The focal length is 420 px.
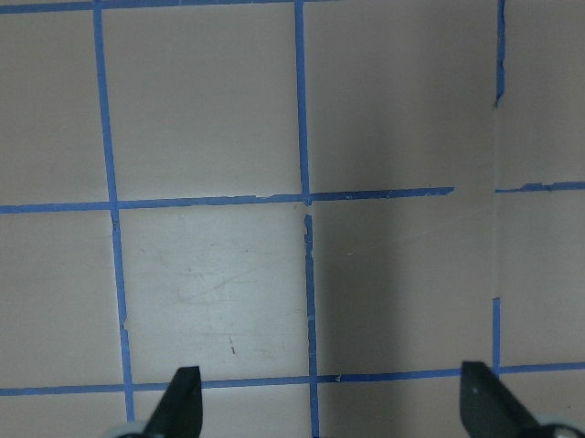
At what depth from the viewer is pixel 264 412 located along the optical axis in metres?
0.556

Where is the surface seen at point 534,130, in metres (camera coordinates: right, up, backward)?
(0.295, 0.110, -0.524)

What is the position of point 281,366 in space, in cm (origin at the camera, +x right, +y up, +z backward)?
(-2.0, -19.3, -55.0)

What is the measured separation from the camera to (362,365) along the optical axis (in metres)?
0.552

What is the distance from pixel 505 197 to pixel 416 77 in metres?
0.188

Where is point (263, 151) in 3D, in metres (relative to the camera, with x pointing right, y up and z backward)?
(-0.041, 0.082, -0.521)

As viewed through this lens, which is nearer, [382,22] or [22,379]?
[382,22]

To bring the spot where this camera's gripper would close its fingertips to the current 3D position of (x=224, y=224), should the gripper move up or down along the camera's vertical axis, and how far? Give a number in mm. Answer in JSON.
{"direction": "up", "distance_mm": 50}

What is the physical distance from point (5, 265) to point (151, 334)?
202mm

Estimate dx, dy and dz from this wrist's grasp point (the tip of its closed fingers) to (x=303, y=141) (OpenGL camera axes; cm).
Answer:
(-0.4, 15.3, -36.1)

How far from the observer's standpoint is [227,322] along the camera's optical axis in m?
0.543

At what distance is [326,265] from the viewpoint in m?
0.537

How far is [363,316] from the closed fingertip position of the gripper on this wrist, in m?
0.397

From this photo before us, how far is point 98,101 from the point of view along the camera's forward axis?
1.678 feet

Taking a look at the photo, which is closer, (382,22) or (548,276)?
(382,22)

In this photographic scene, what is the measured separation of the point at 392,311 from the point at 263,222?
202 millimetres

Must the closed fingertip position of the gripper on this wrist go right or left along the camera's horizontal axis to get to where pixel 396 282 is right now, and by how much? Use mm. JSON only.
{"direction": "right", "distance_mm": 116}

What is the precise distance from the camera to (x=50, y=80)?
508mm

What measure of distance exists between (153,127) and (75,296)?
23.6 cm

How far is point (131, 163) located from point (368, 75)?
310mm

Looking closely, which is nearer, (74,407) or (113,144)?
(113,144)

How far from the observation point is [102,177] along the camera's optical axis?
0.521m

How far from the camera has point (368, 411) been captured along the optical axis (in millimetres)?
558

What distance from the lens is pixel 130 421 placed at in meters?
0.554

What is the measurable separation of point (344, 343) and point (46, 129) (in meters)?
0.458
